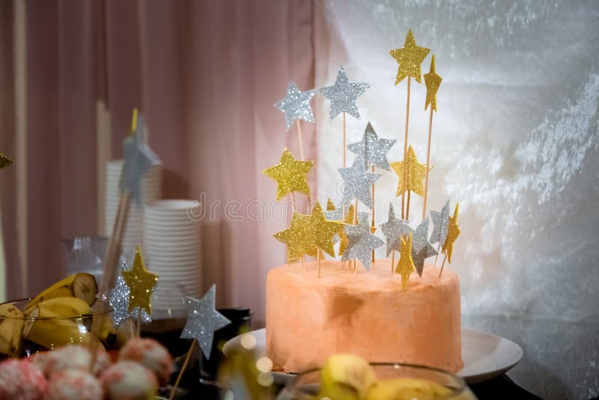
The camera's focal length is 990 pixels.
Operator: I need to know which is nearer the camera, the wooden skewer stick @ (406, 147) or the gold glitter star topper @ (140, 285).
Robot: gold glitter star topper
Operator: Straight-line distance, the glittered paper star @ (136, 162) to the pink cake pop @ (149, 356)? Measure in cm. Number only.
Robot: 15.3
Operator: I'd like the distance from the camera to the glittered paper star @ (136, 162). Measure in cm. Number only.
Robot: 75.7
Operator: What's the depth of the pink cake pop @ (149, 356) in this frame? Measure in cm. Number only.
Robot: 77.2
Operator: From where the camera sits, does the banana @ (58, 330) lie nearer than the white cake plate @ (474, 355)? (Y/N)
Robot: Y
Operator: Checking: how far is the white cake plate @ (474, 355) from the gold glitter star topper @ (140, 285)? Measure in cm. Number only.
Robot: 39.2
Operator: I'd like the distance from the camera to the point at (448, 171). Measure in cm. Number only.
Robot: 123.0
